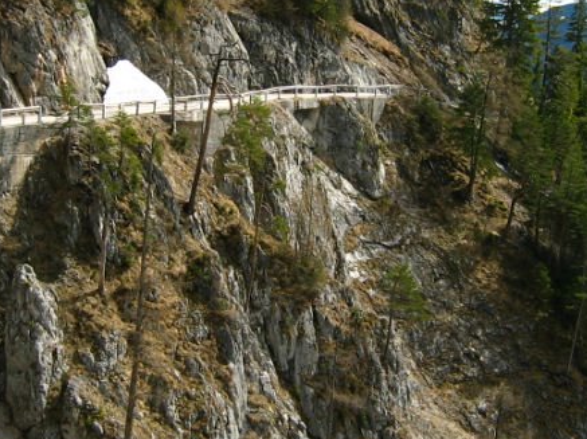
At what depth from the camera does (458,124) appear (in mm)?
55411

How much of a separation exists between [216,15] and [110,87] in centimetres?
1067

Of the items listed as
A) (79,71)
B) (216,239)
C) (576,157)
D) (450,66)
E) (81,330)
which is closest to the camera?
(81,330)

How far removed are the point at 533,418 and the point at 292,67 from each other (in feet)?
78.1

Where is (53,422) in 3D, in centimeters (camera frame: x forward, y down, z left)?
(2798, 596, 704)

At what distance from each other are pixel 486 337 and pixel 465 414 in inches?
198

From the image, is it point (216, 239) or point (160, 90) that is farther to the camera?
point (160, 90)

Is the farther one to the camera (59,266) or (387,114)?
(387,114)

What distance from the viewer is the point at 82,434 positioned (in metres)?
27.9

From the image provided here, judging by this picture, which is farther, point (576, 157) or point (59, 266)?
point (576, 157)

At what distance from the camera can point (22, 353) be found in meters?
28.3

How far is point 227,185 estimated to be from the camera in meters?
38.3

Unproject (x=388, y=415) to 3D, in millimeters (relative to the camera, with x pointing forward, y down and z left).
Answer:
(37217, 7774, -3789)

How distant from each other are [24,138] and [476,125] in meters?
29.3

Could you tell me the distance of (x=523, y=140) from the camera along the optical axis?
2069 inches

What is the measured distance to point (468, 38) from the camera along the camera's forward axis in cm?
7013

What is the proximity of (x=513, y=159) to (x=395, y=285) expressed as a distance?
17965 millimetres

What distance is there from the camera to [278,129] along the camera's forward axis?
141 feet

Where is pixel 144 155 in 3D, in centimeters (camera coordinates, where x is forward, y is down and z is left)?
(3509, -234, 542)

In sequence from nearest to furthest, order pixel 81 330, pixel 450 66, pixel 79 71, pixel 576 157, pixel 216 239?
pixel 81 330
pixel 216 239
pixel 79 71
pixel 576 157
pixel 450 66

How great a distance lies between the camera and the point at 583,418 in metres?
46.3

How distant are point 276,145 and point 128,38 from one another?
10767 mm

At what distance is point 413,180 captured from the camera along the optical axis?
52.6 m
